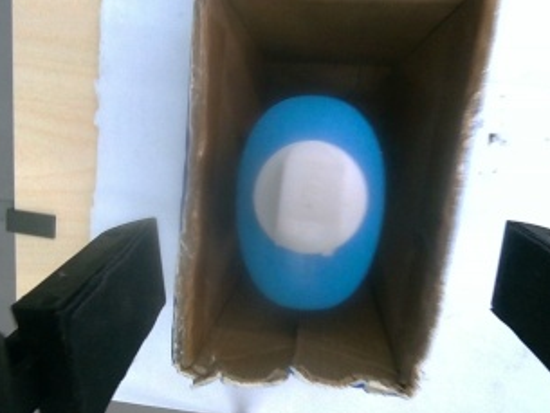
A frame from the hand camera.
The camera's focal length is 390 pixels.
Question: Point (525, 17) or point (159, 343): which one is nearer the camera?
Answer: point (525, 17)

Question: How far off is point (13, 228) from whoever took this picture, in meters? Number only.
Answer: 0.354

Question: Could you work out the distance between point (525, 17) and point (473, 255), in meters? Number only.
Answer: 0.177

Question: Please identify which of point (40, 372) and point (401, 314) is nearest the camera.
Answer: point (40, 372)

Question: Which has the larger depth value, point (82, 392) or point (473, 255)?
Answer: point (473, 255)

